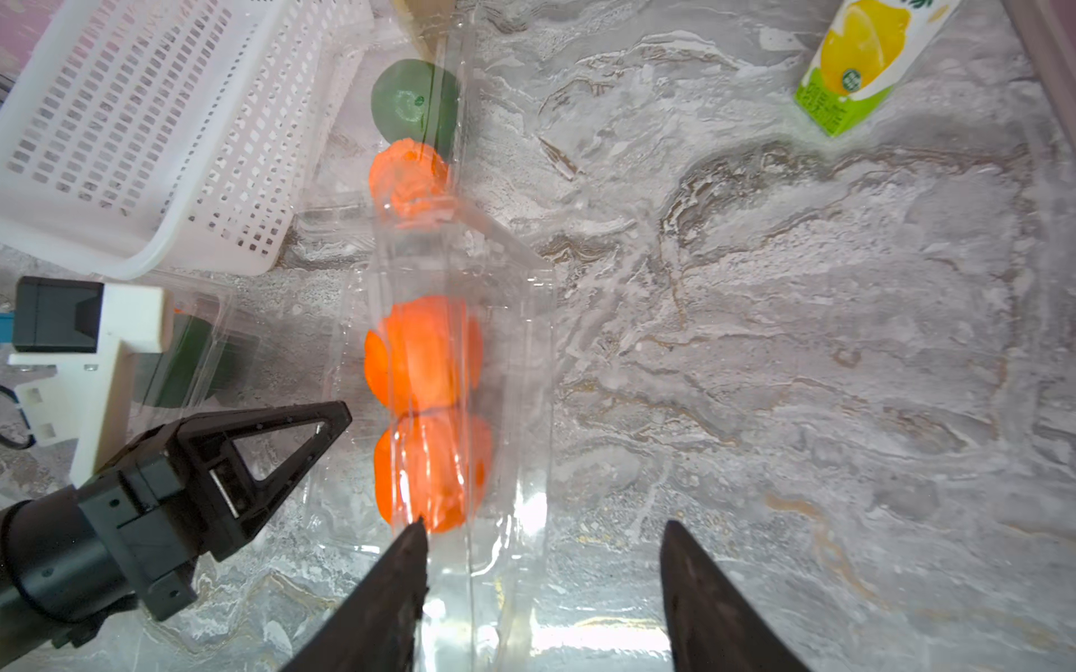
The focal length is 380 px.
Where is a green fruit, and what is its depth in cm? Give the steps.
Pixel: (412, 110)
Opposite edges: (372, 90), (456, 117)
Size in pixels = sqrt((456 - 372)^2 + (117 - 90)^2) = 88 px
Real size: about 7.2 cm
Depth = focal length * real size / size in pixels = 380 * 7.2 / 88 = 31.1 cm
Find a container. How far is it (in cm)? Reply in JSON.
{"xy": [154, 148], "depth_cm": 40.5}
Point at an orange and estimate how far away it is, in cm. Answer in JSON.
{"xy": [443, 444], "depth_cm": 22.0}
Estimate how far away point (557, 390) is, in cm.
27.1
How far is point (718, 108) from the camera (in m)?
0.29
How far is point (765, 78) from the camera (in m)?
0.29
